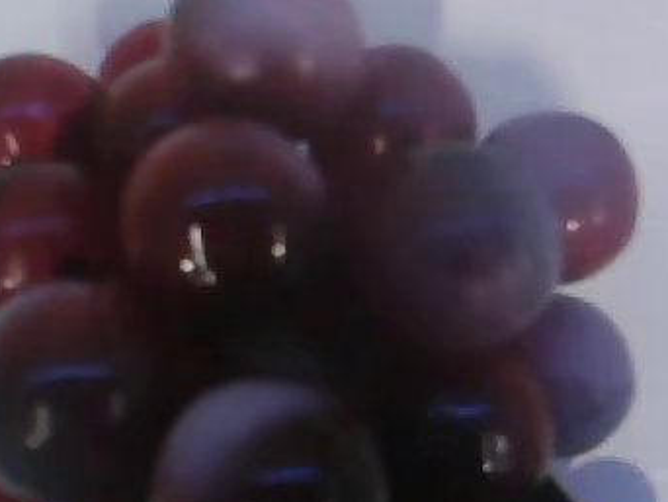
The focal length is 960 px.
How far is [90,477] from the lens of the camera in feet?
0.268

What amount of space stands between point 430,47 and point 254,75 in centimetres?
4.6

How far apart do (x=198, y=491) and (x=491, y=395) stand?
0.088 ft

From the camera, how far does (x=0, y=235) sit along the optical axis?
9.5cm

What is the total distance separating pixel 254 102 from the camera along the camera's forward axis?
0.297 feet

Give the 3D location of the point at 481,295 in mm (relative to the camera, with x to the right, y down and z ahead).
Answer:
(12, 4, 81)

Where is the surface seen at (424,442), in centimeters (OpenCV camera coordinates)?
(0.8, 1.6, 8.2)

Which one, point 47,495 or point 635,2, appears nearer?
point 47,495

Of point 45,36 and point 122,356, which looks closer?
point 122,356

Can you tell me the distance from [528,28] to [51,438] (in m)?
0.084

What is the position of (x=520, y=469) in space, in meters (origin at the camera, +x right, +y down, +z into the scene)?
(0.016, 0.019, 0.084)

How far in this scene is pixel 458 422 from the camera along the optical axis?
8.2 centimetres

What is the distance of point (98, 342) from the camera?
0.082 meters

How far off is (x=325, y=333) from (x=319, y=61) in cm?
2.6

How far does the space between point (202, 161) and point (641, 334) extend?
88mm

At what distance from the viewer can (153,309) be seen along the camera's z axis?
0.277 ft

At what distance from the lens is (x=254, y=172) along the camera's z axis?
8.2 cm

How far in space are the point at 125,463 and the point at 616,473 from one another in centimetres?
9.4

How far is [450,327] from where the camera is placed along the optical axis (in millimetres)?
82

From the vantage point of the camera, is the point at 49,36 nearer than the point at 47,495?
No

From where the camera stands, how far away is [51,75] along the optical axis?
4.13 inches
